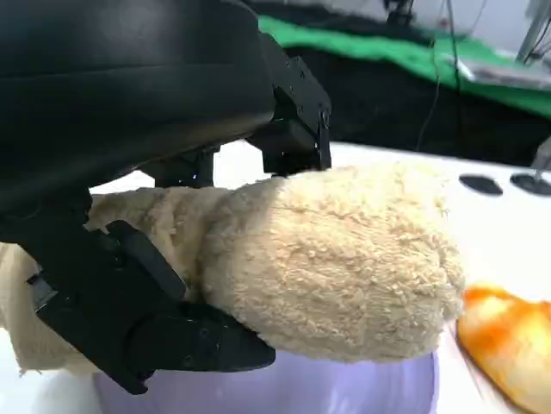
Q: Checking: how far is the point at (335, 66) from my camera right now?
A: I'd estimate 68.8 centimeters.
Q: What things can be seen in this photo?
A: A black gripper holding a fluffy cream cloth, a purple dish-like object, a smooth orange and yellow object, a white table, and black and green material with cables in the background.
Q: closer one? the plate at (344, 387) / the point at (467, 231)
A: I'd say the plate at (344, 387).
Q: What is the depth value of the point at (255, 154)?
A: About 42.2 centimeters.
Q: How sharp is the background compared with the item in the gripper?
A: The background is blurry, while the item in the gripper is clearer.
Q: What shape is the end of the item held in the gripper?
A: Rounded and bulging
